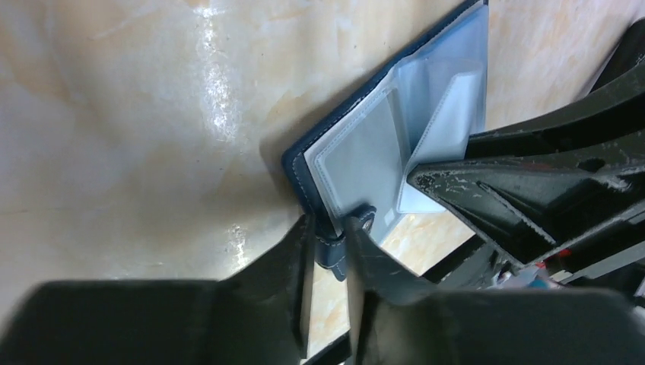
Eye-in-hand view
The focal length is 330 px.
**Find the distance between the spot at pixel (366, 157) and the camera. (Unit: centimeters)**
15.8

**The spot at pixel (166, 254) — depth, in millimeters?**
119

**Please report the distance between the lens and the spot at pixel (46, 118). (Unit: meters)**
0.081

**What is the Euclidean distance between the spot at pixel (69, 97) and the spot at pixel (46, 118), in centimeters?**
0.7

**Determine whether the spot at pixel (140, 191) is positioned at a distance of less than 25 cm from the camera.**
Yes

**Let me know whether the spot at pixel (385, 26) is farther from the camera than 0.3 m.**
No

